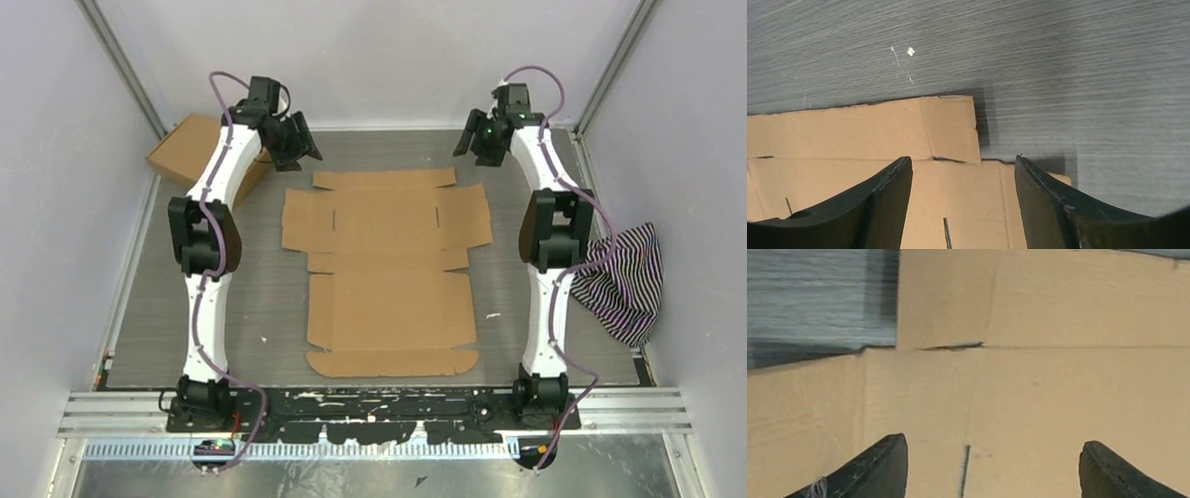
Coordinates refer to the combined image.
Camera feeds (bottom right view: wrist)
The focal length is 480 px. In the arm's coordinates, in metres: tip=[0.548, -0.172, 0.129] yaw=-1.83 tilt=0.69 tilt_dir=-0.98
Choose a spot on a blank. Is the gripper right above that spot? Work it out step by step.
Blank: at (1092, 396)
Where the gripper would land: (889, 350)
Error right in the image: about 0.133 m
Error up in the image: about -0.052 m
Image right, in the arm's axes = (cos(yaw), sin(yaw)) = (cos(-1.83), sin(-1.83)) = (-0.256, -0.967)
Image up, in the arm's axes = (-sin(yaw), cos(yaw)) = (0.967, -0.256)
Move = error right * image right + error up * image up = 0.133 * (-0.256, -0.967) + (-0.052) * (0.967, -0.256) = (-0.084, -0.115) m
Target = tip + move = (0.548, -0.172) + (-0.084, -0.115) = (0.464, -0.287) m
Length of the move = sqrt((-0.084)^2 + (-0.115)^2) = 0.142 m
Lined up (within 0.02 m)? 0.142 >= 0.02, so no
